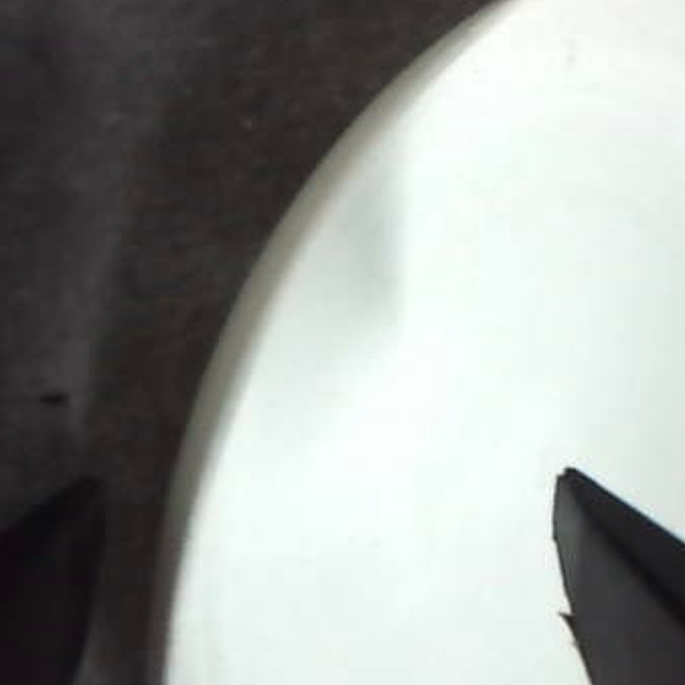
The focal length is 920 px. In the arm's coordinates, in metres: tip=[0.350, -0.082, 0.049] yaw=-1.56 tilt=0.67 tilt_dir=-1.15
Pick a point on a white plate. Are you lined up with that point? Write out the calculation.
White plate: at (602, 246)
Where the gripper would land, going straight down: (245, 456)
Gap right in the image ≈ 0.091 m
Gap up in the image ≈ 0.028 m
Image right, in the arm's axes = (cos(yaw), sin(yaw)) = (cos(-1.56), sin(-1.56)) = (0.011, -1.000)
Image up, in the arm's axes = (-sin(yaw), cos(yaw)) = (1.000, 0.011)
Move = gap right × image right + gap up × image up = 0.091 × (0.011, -1.000) + 0.028 × (1.000, 0.011) = (0.029, -0.091) m
Goal = tip + move = (0.350, -0.082) + (0.029, -0.091) = (0.379, -0.173) m
Length of the move = √(0.029² + (-0.091)²) = 0.096 m
Lined up (within 0.02 m)? 0.096 ≥ 0.02, so no
